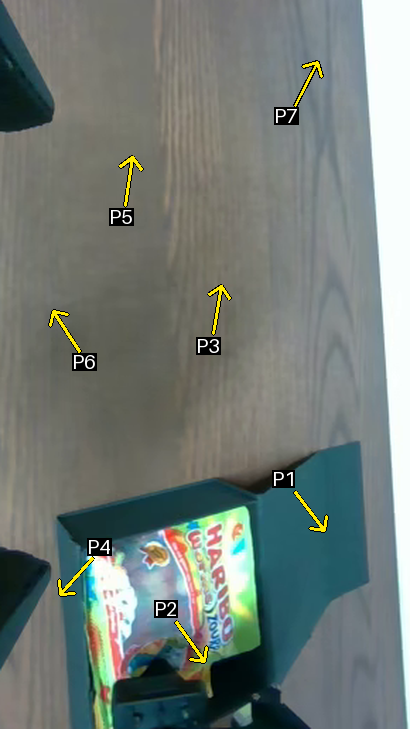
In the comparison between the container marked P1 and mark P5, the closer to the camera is mark P5.
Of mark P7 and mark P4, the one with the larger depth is mark P7.
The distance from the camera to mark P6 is 17 inches.
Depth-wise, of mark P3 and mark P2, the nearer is mark P2.
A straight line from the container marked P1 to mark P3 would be 14 inches long.
